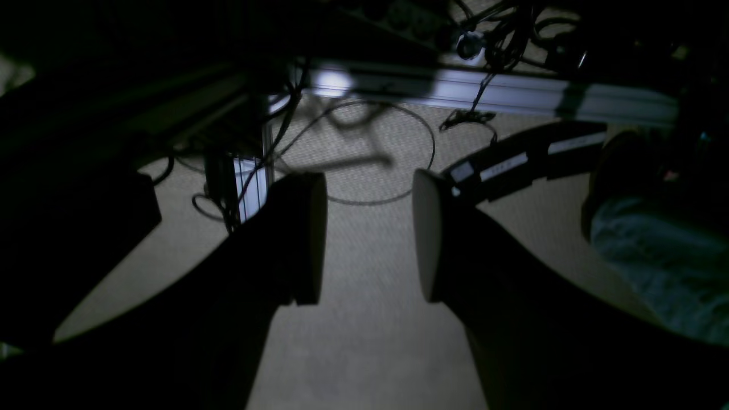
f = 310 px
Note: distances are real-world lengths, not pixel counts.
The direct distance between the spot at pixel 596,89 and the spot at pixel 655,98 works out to 8.2 centimeters.
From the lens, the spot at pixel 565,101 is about 44.0 centimeters away.
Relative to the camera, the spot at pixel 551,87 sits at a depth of 43.4 centimeters.
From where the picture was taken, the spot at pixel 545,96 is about 43.9 centimeters away.
